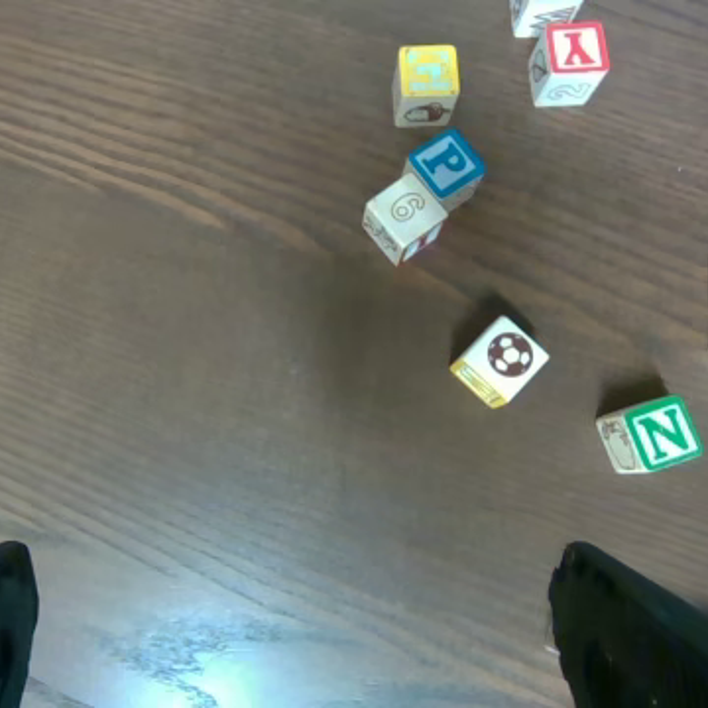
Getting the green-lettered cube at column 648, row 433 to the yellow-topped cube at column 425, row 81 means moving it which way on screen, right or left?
Left.
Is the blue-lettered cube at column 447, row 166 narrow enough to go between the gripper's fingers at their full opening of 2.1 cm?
No.
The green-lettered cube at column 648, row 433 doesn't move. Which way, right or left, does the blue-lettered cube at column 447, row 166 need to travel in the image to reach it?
Right.
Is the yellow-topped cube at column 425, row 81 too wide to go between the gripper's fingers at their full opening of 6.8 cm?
No.
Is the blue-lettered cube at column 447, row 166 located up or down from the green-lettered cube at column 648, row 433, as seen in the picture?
Up.
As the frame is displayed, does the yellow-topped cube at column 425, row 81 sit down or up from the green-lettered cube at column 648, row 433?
Up.
